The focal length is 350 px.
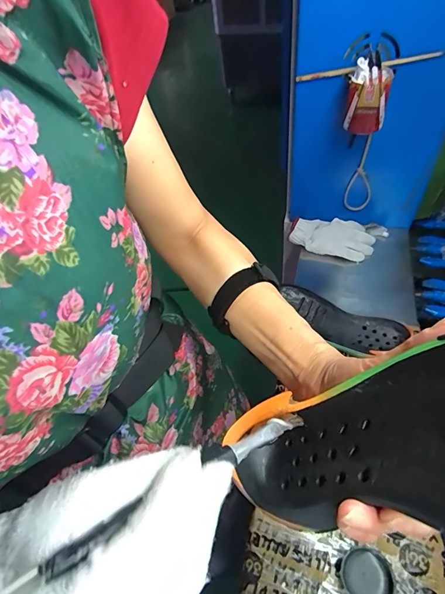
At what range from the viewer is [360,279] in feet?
2.498

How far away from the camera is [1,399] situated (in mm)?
181

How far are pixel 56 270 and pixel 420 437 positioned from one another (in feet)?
0.684

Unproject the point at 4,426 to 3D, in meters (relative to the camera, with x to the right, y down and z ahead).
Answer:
(-0.116, 0.068, 0.186)

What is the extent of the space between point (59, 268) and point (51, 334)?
0.036m

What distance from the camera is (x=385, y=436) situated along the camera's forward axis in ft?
0.651

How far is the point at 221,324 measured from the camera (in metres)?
0.354

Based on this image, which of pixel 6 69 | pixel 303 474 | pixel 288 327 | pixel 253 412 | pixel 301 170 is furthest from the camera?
pixel 301 170

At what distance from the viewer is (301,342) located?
0.948 ft

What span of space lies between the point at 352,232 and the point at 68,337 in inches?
28.42

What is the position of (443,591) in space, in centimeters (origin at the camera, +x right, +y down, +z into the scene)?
(26.5, 35.3, 42.1)

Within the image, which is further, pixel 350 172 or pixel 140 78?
pixel 350 172

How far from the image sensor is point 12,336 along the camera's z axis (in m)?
0.174

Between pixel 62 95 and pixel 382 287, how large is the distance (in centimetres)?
70.9

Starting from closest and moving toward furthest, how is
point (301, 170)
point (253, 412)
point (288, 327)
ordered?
point (253, 412)
point (288, 327)
point (301, 170)

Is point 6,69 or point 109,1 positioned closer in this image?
point 6,69

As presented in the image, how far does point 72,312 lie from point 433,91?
77.0 centimetres

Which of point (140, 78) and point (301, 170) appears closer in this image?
point (140, 78)

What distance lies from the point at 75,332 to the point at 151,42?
195 mm

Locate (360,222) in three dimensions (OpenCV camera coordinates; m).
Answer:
(0.328, -0.176, 0.833)

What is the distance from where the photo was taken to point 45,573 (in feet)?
0.536

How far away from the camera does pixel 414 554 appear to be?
1.456ft

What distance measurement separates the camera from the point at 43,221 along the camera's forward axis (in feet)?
0.569
